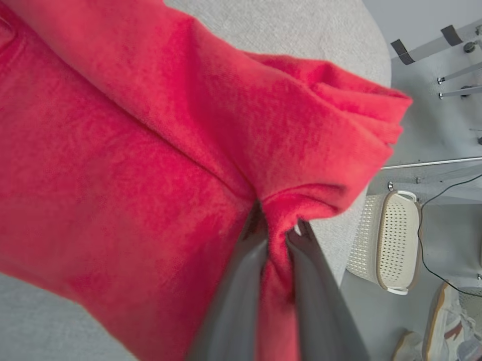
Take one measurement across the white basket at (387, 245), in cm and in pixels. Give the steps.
True size ≈ 41.7 cm
Edge pixels: (377, 283), (402, 191)
Apparent size = √((402 − 377)² + (283 − 191)²) = 95 px
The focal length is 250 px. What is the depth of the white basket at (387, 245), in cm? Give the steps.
Depth = focal length × true size ÷ apparent size = 250 × 41.7 ÷ 95 = 109.7 cm
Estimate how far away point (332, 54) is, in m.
0.260
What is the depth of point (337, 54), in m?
0.265
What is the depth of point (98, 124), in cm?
11.3
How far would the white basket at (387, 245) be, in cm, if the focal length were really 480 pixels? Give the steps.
Depth = focal length × true size ÷ apparent size = 480 × 41.7 ÷ 95 = 210.7 cm
